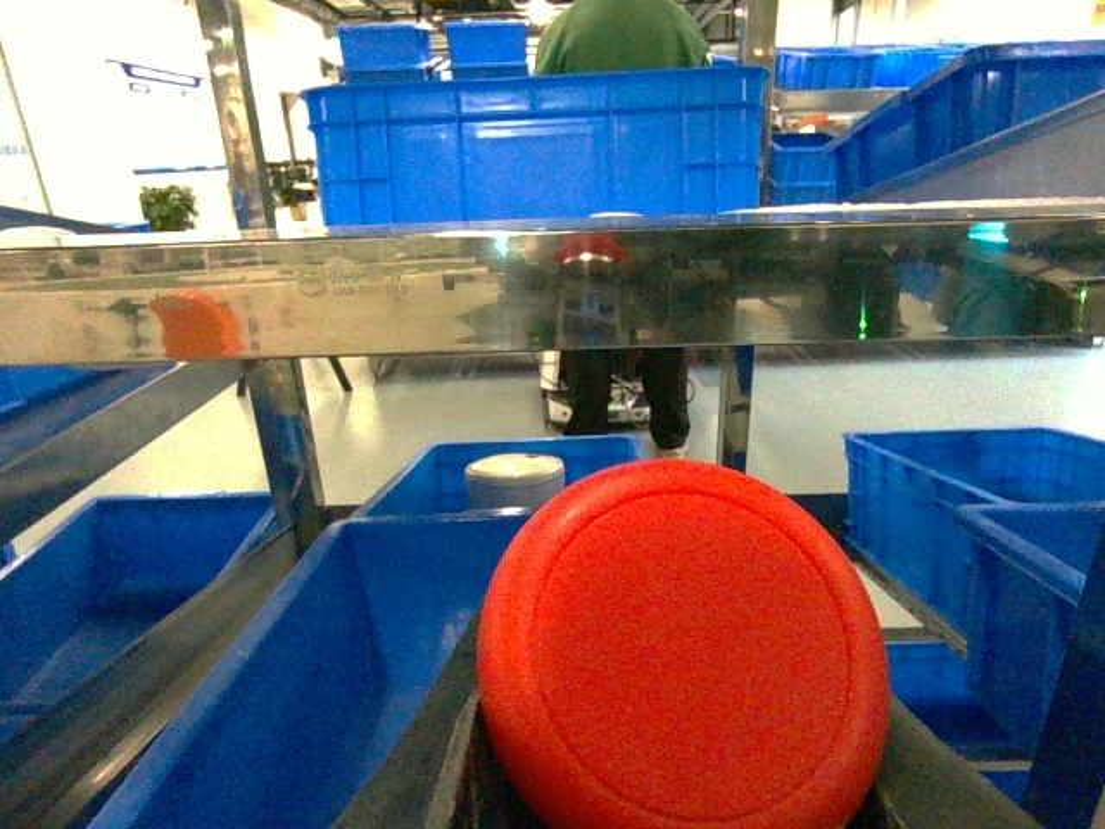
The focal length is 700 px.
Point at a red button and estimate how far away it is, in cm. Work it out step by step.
Location: (684, 655)
Edges: (480, 645), (883, 645)
Size in pixels = 883 - 480 = 403 px
Physical size ≈ 3.8 cm
Distance = focal length * physical size / size in pixels = 700 * 3.8 / 403 = 6.6 cm
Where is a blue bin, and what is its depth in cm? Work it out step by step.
Location: (662, 142)
Edges: (320, 154), (760, 139)
Size in pixels = sqrt((760 - 320)^2 + (154 - 139)^2) = 440 px
Physical size ≈ 40.1 cm
Distance = focal length * physical size / size in pixels = 700 * 40.1 / 440 = 63.8 cm
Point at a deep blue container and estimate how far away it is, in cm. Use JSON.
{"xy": [432, 487], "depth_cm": 101.5}
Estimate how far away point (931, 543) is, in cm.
82.0
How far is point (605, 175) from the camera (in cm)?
64.9
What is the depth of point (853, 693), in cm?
6.3
